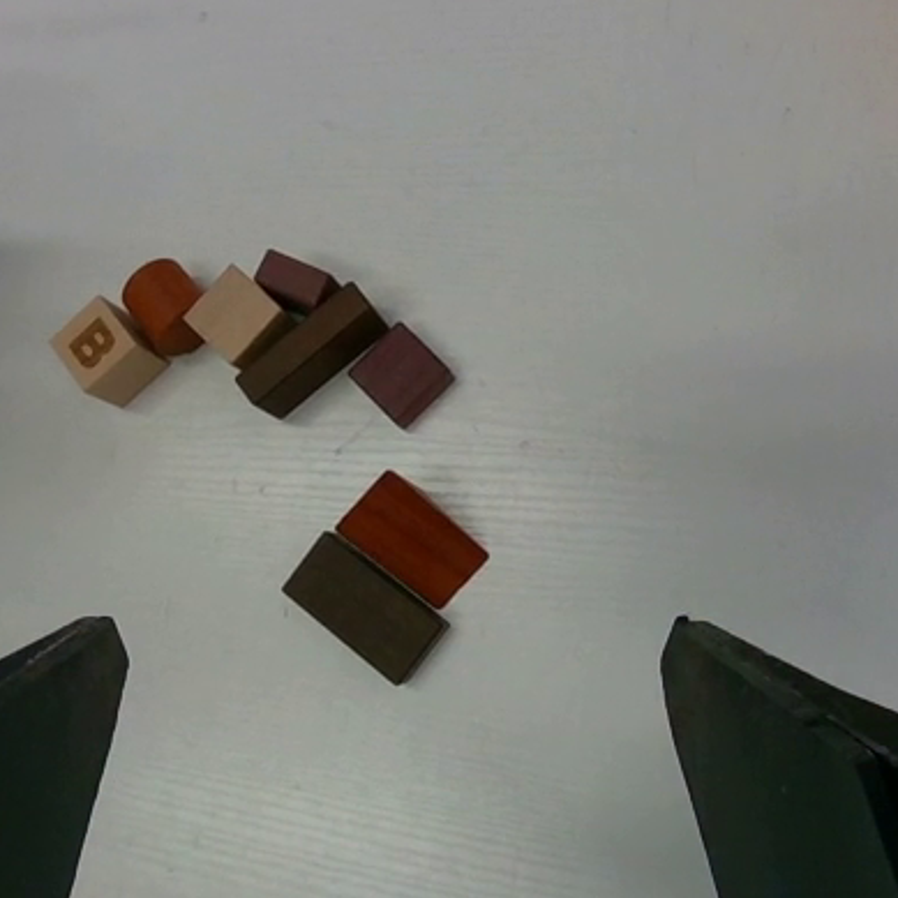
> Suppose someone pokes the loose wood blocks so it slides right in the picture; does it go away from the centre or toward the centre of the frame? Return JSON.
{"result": "toward the centre"}
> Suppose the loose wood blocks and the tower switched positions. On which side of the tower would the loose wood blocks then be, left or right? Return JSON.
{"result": "right"}
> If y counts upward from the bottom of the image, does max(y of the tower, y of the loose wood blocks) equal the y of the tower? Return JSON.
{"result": "no"}
